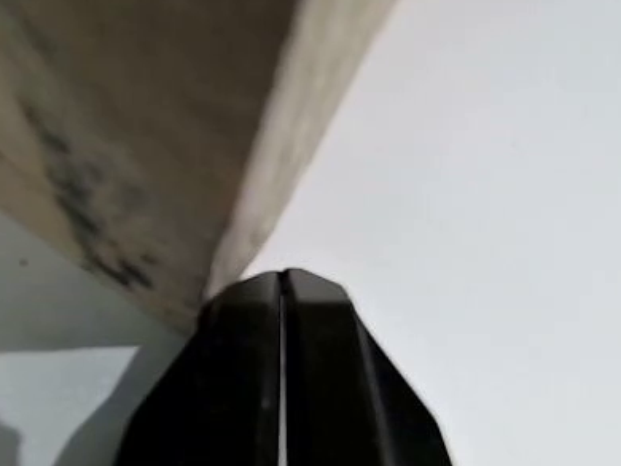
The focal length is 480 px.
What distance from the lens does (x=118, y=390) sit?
82 mm

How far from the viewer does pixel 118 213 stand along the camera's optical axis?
0.075m

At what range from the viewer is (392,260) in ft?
0.360

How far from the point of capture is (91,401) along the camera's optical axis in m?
0.080

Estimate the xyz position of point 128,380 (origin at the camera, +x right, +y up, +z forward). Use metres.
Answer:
(-0.033, -0.027, 0.083)

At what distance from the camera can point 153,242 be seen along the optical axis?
0.076 m

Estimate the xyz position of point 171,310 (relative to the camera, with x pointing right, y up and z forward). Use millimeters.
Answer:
(-27, -15, 90)

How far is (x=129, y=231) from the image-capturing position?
0.254ft

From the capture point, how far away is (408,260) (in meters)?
0.112

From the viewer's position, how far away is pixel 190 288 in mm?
82

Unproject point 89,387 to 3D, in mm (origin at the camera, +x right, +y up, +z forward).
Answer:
(-39, -27, 81)

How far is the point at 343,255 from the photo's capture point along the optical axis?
10.4cm
